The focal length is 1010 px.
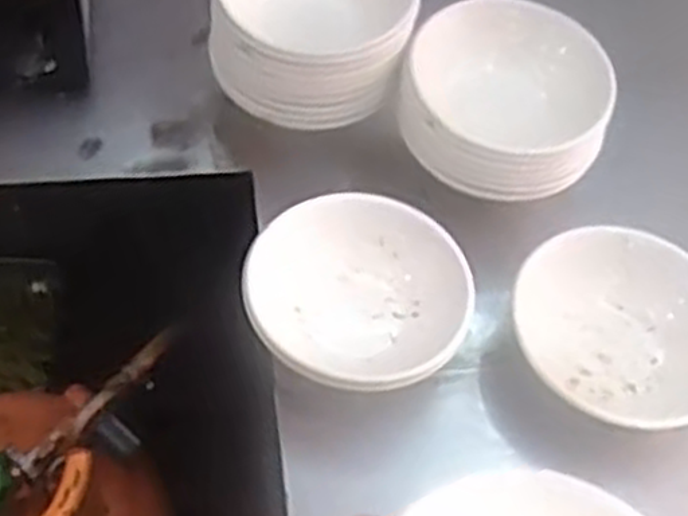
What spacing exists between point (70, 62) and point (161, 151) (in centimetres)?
10.1

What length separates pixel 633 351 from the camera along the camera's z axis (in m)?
0.709

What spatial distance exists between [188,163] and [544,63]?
276mm

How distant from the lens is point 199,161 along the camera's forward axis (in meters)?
0.779

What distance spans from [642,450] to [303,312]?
24.1 cm

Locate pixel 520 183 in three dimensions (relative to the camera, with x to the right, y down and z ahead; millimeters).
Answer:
(126, -53, 734)

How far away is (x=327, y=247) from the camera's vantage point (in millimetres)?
708

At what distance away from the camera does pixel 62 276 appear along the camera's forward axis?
1158mm

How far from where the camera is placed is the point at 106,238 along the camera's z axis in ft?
3.622

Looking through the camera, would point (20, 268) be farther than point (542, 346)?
Yes

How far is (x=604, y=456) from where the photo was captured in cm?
67.5

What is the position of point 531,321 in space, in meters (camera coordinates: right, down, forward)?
(0.129, 0.044, 0.714)

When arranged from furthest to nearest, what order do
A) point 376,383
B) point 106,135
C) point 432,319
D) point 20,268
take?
point 20,268, point 106,135, point 432,319, point 376,383

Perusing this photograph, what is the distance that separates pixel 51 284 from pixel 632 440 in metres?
0.725

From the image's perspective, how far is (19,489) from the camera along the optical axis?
0.849 metres

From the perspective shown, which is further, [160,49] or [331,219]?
[160,49]

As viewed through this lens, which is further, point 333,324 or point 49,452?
point 49,452

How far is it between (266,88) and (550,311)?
10.01 inches

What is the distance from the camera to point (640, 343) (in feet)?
2.338

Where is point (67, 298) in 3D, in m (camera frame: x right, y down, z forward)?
(-0.317, 0.047, 1.146)

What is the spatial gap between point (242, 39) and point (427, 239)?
0.191 metres

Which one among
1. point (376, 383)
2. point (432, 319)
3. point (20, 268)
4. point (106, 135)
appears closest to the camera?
point (376, 383)

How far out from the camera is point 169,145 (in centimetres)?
78.2
